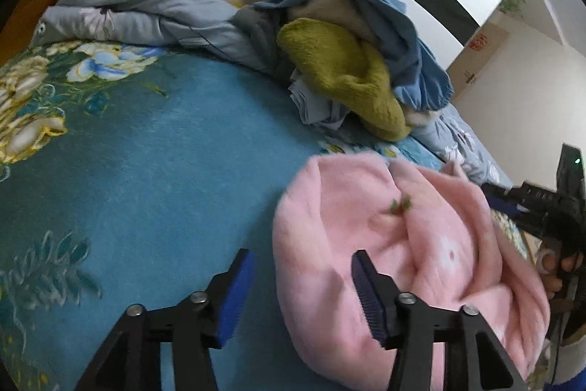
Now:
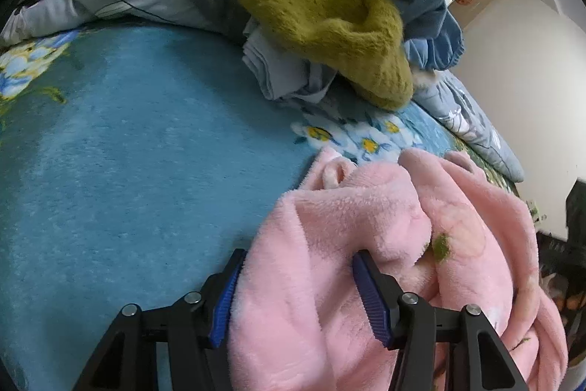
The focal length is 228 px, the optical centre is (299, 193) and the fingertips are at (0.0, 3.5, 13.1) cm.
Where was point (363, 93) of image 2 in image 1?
[368, 126]
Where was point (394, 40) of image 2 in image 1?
[382, 88]
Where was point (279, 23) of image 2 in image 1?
[315, 76]
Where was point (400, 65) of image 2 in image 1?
[389, 104]
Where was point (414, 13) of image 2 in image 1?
[400, 68]
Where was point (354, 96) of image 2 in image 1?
[362, 129]
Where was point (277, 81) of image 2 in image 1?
[311, 112]
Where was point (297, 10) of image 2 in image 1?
[326, 68]
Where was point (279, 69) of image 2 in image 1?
[313, 105]
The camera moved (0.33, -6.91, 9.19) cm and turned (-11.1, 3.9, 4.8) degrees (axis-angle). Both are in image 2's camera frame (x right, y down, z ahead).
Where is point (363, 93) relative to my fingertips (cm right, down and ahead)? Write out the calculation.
In image 1: (368, 126)
Lens distortion: too large to triangulate
Depth ≈ 25.8 cm
Right of the camera ≈ 8.0 cm
Down from the camera ≈ -12.5 cm
From the fingertips = (right, down, depth) - fingertips = (8.0, -12.5, 25.8) - (0.0, 3.5, 13.1) = (8.0, -16.0, 12.7) cm
Would closing now pinch that exact spot? no
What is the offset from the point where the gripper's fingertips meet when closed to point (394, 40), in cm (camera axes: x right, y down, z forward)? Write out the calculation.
In image 1: (382, 88)
Lens distortion: too large to triangulate
Depth ≈ 12.4 cm
Right of the camera ≈ 6.7 cm
Down from the camera ≈ -10.7 cm
From the fingertips = (right, down, depth) - fingertips = (6.7, -10.7, 12.4) - (0.0, 3.5, 13.1) = (6.7, -14.2, -0.7) cm
Would closing now pinch that exact spot? no
